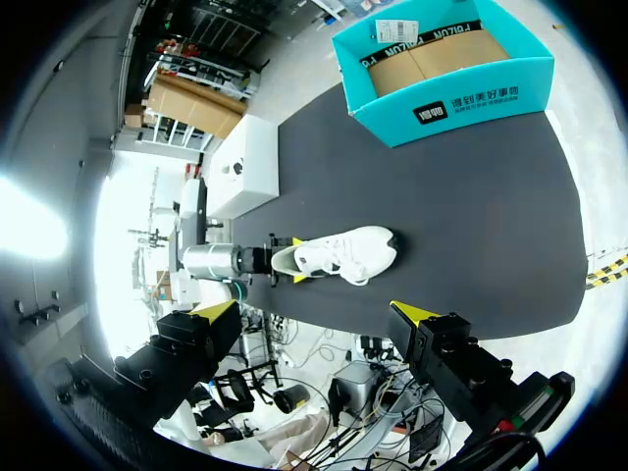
distance the spot at pixel (x=223, y=383) and the shoe at (x=339, y=257)
=> Approximately 2.891 m
distance the teal shoebox at (x=451, y=98) and the spot at pixel (x=287, y=280)
=> Approximately 0.547 m
distance the spot at pixel (x=203, y=378) and the spot at pixel (x=276, y=373)
=> Approximately 2.392 m
